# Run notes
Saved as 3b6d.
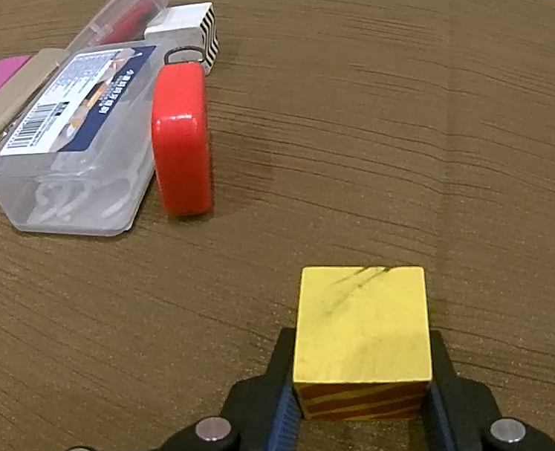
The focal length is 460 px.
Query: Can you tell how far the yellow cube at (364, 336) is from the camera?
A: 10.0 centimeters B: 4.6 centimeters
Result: A
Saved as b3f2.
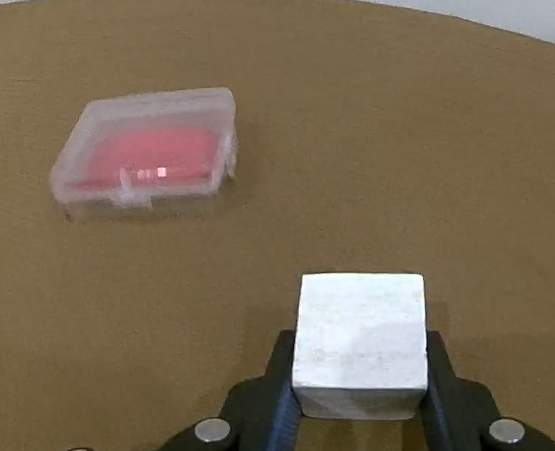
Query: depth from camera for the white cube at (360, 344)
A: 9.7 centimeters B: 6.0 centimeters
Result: A
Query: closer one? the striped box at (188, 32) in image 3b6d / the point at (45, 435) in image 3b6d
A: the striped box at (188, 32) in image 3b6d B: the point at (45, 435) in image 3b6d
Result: B
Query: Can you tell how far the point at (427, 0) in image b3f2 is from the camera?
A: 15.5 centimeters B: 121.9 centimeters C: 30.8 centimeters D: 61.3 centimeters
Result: C
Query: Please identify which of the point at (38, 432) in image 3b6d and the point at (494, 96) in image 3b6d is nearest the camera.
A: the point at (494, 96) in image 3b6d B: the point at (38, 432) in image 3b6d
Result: B
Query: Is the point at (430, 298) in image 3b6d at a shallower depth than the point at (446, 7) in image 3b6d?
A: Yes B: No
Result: A
